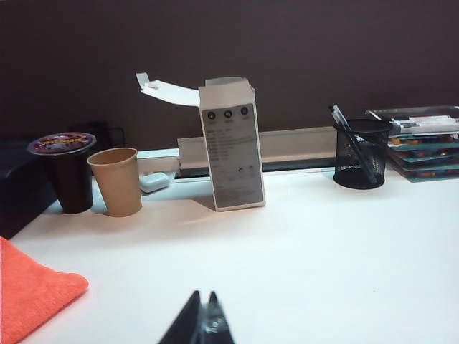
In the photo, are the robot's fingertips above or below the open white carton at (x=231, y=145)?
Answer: below
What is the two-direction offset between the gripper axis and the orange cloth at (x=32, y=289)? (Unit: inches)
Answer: left by 8.5 inches and down by 8.1 inches
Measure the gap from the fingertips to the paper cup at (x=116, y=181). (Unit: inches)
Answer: 16.9 inches
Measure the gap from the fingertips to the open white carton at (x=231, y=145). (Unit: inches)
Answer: 15.0 inches
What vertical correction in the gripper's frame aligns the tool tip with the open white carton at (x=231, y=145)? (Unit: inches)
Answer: down by 4.4 inches
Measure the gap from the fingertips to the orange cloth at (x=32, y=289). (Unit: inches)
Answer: 13.8 inches
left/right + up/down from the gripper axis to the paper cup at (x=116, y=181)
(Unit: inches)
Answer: left by 6.8 inches and down by 6.7 inches
